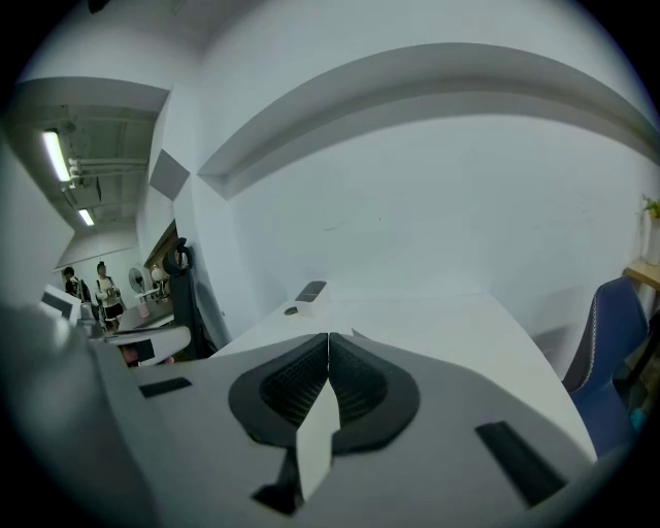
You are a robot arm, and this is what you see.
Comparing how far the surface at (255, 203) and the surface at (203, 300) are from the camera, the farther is the surface at (203, 300).
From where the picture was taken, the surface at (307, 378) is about 3.2in away.
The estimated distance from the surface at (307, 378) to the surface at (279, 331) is 16.4in.
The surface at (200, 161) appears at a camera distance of 19.1in.
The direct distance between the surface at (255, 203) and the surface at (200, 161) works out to 13.1in.
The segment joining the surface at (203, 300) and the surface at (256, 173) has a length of 28.5in.
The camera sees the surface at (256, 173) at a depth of 21.6in.
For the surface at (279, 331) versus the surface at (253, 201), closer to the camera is the surface at (279, 331).
